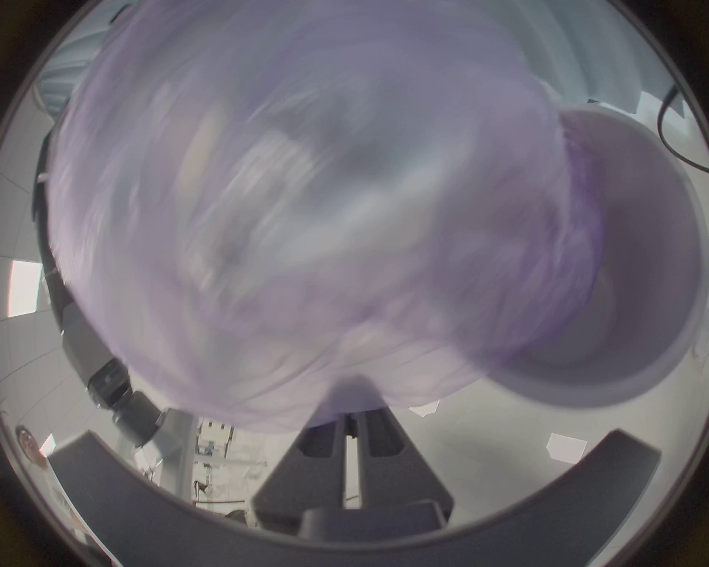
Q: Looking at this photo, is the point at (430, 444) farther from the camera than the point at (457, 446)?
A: yes
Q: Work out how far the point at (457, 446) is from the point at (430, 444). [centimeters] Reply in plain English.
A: The point at (457, 446) and the point at (430, 444) are 6.2 centimetres apart.
